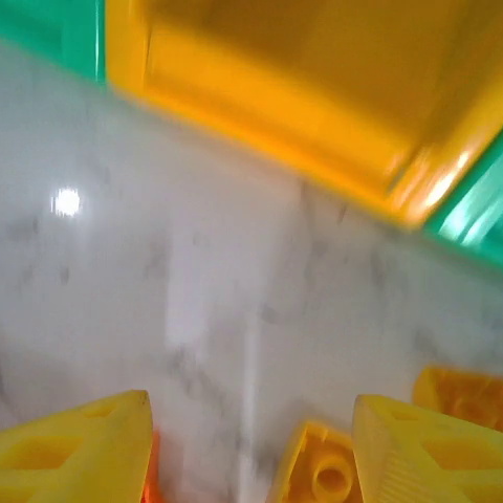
Q: Please report the left/right offset of the yellow brick @ (x=319, y=473) from the gripper. [inches] Digits only. Count right as positive.
A: +1
Q: Does the end effector need a leftward or rightward shift to align with the yellow-orange bin @ (x=333, y=73)?
A: right
Q: How far in front of the end effector tip, along its axis, is the yellow brick @ (x=319, y=473), in inches? Digits only.
A: 1
Q: How far away along the pointing direction is the yellow-orange bin @ (x=333, y=73) from the gripper fingertips, in inches? Digits only.
A: 5
Q: Should the arm shift up or down, in the image from its camera, to be aimed at the yellow-orange bin @ (x=333, y=73)?
A: up
